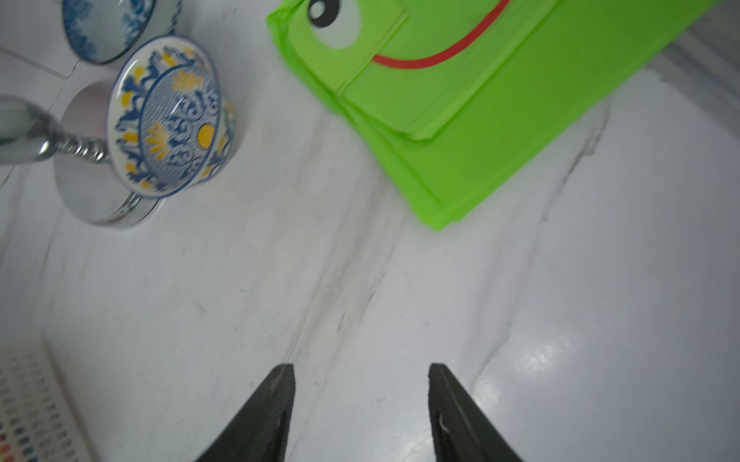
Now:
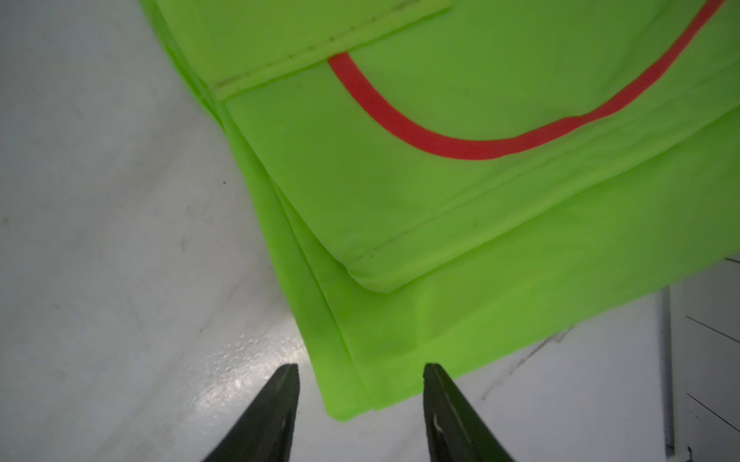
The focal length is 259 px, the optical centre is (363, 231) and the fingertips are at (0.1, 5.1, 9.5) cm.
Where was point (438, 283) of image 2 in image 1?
[459, 125]
